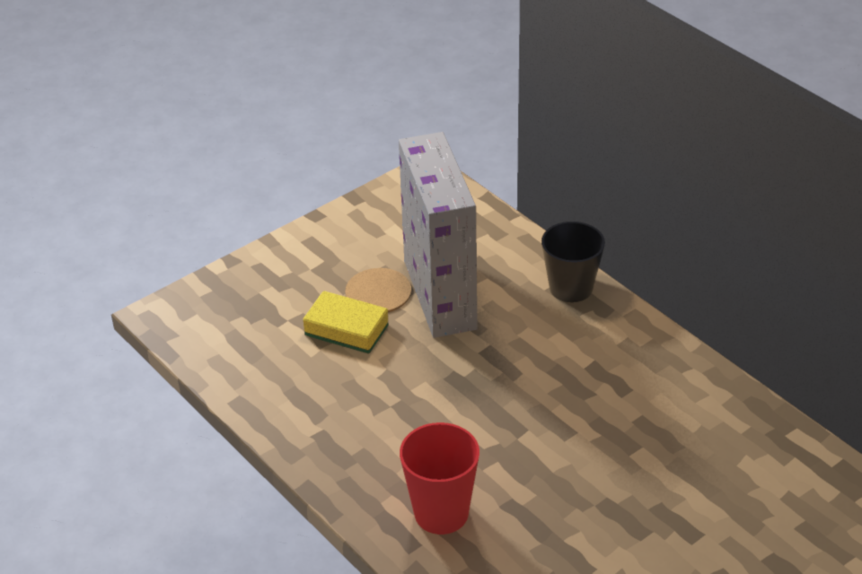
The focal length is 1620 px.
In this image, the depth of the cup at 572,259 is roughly 211 cm.
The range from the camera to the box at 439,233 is 193 cm.
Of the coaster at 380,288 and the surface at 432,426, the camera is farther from the coaster at 380,288.
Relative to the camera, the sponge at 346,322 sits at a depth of 202 cm.
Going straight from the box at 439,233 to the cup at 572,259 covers 25 cm.
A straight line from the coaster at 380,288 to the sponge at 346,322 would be 10 cm long.
